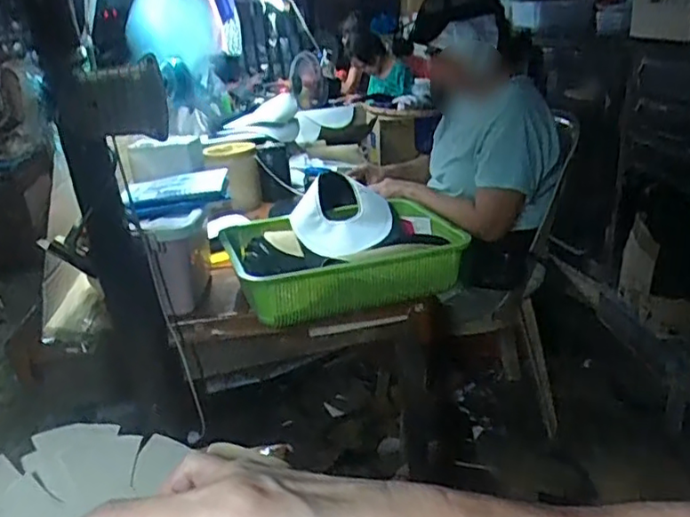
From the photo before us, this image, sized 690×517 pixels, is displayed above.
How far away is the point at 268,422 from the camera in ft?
5.828

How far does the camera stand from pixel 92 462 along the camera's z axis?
1.525 feet

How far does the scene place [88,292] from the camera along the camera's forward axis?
3.656 ft

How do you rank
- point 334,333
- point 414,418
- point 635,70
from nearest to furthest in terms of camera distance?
point 334,333 < point 635,70 < point 414,418

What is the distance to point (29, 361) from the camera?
104.0cm

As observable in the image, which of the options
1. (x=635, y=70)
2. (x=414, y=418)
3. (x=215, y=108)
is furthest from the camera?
(x=215, y=108)

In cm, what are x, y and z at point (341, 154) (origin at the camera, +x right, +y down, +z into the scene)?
(-0.9, -31.8, 188.3)

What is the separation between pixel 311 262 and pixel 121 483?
682mm

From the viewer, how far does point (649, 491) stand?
1.414 m

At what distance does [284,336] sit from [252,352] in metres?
0.067

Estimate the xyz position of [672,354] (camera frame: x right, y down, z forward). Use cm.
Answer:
(80.9, 23.8, 153.1)

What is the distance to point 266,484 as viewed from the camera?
22.4cm

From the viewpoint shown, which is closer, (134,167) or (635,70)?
(635,70)

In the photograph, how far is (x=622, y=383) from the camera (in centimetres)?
169.4

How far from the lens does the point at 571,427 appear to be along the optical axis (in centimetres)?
162.7

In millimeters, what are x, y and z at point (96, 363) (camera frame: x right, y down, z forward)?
(-407, 173, 1015)

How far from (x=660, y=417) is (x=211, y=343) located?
118.3 cm

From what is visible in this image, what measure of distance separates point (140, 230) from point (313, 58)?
1.698 metres

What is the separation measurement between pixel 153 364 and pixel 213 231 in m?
0.317

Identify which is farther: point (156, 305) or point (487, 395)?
point (487, 395)

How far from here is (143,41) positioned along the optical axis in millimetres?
1126

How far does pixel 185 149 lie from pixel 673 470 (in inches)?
52.62

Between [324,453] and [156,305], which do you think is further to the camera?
[324,453]
